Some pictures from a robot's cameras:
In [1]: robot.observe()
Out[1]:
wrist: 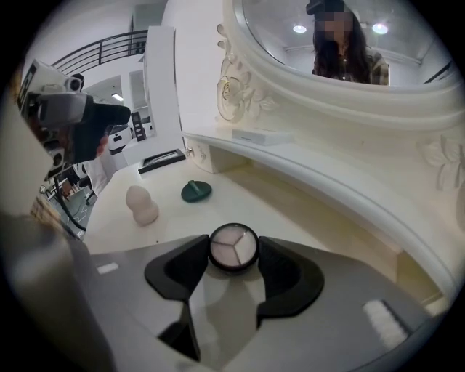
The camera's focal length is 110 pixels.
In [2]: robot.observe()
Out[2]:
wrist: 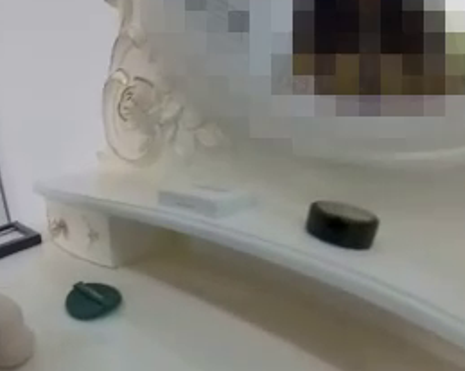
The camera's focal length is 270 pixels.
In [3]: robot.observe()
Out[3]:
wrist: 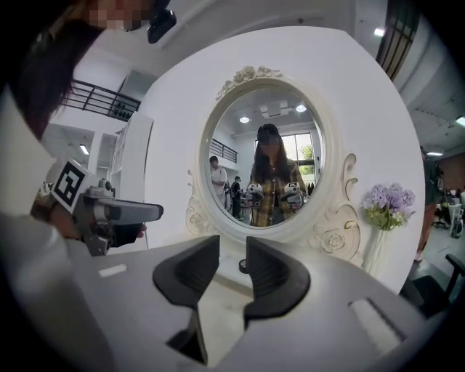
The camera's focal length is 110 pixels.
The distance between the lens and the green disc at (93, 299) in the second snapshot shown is 205 mm.
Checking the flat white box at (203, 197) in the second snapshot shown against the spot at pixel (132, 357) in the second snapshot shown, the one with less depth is the spot at pixel (132, 357) in the second snapshot shown.
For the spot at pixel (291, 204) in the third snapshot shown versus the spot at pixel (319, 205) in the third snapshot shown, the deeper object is the spot at pixel (291, 204) in the third snapshot shown.
